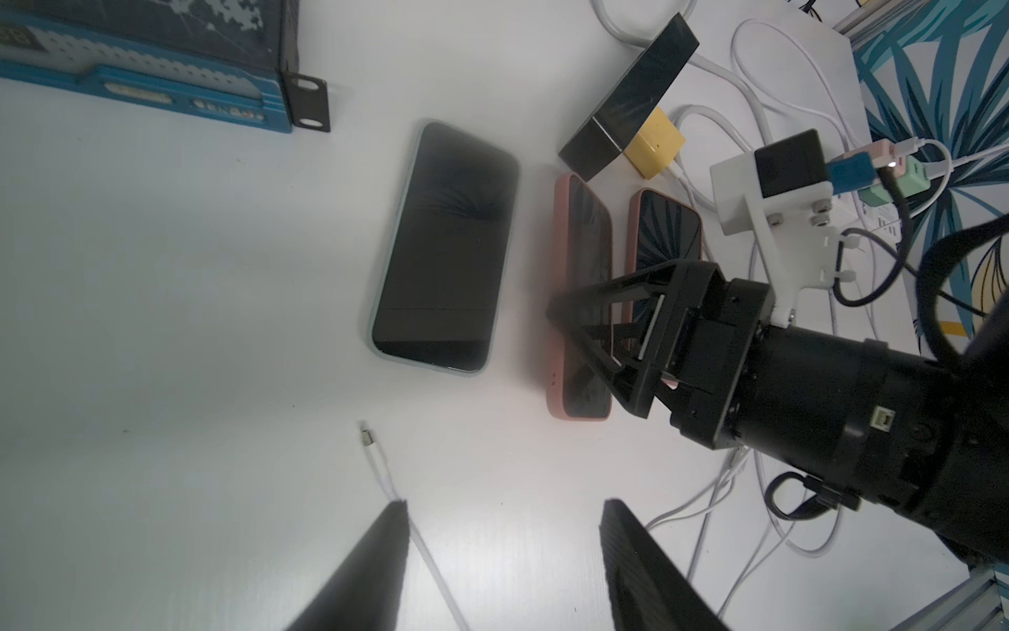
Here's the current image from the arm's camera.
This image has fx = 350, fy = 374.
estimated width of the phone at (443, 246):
0.072 m.
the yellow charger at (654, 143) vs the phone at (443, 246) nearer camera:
The phone.
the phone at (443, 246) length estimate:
0.145 m.
